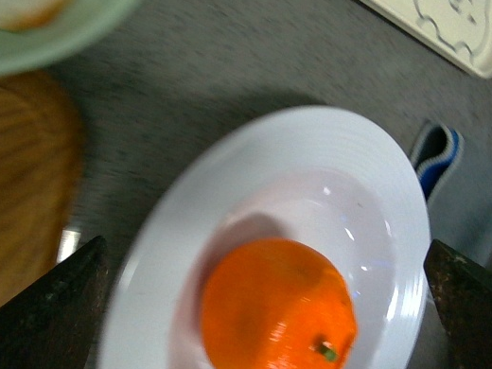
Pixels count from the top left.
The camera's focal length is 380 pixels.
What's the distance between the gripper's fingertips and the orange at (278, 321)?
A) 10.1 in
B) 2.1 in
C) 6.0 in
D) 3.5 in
B) 2.1 in
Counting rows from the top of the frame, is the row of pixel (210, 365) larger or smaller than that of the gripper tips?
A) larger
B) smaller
A) larger
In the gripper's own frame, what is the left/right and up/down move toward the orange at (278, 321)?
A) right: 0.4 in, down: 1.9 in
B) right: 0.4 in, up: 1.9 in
A) right: 0.4 in, down: 1.9 in
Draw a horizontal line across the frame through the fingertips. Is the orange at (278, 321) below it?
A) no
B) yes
B) yes
